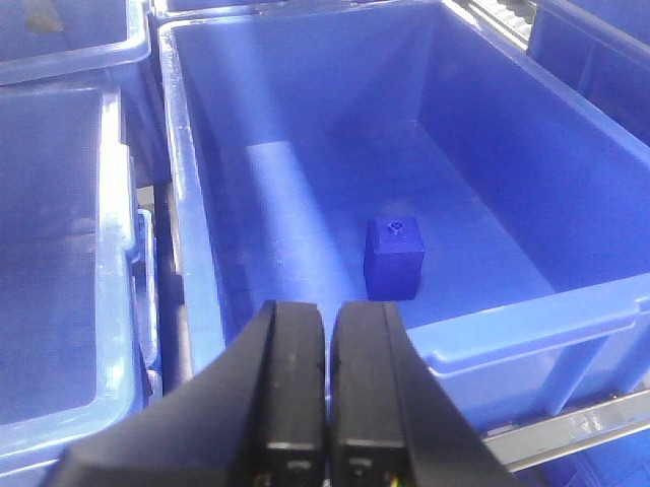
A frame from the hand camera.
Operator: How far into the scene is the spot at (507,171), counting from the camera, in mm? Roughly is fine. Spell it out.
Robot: five hundred twenty-nine millimetres
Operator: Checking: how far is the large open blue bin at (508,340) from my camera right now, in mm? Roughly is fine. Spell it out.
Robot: two hundred sixty-one millimetres
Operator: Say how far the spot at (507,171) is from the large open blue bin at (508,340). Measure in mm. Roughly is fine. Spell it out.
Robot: three hundred eight millimetres
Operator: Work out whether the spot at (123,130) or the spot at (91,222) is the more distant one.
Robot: the spot at (91,222)
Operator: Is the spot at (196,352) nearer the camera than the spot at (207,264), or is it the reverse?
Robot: the spot at (196,352)
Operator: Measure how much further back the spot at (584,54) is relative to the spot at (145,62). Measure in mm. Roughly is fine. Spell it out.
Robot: one hundred five millimetres
